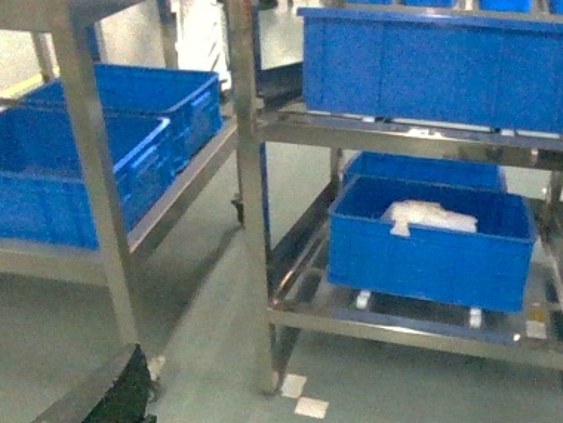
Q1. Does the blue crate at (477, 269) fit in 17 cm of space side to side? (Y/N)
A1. N

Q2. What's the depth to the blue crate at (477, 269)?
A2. ~1.207 m

